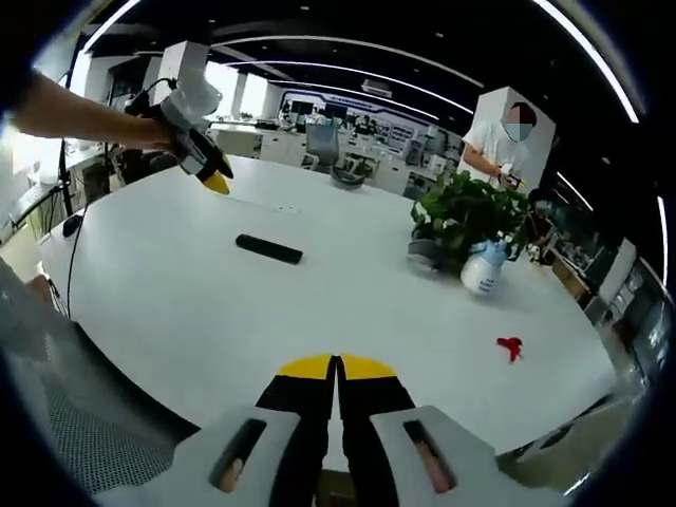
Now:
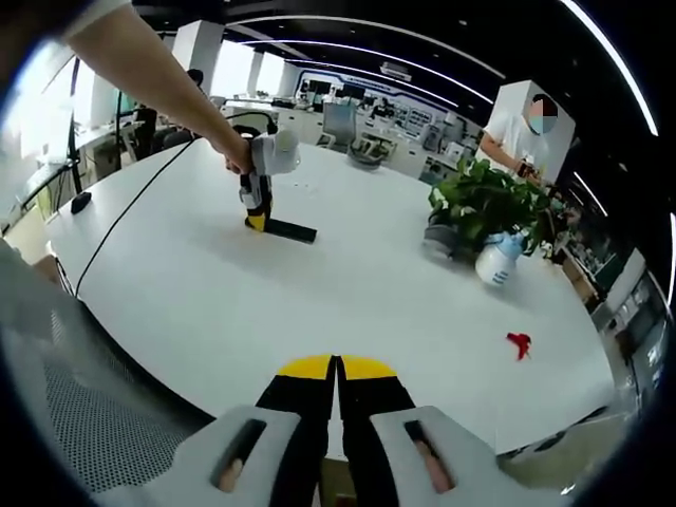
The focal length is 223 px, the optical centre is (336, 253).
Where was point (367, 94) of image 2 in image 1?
[349, 113]
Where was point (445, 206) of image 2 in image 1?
[427, 220]
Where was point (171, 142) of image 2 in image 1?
[158, 165]
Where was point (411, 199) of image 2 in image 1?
[394, 215]
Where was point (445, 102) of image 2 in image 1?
[426, 116]
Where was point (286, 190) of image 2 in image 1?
[272, 213]
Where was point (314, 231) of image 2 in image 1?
[300, 253]
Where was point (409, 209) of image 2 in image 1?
[392, 226]
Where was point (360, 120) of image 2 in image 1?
[343, 139]
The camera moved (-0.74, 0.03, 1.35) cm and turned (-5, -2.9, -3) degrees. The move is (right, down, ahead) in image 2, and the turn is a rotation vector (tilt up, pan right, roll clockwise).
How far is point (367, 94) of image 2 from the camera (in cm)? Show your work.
In image 1: (349, 113)
Lens distortion: too large to triangulate
Depth by eye ≈ 440.5 cm
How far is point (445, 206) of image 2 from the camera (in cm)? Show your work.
In image 1: (427, 220)
Lens distortion: too large to triangulate
Depth by eye ≈ 58.2 cm
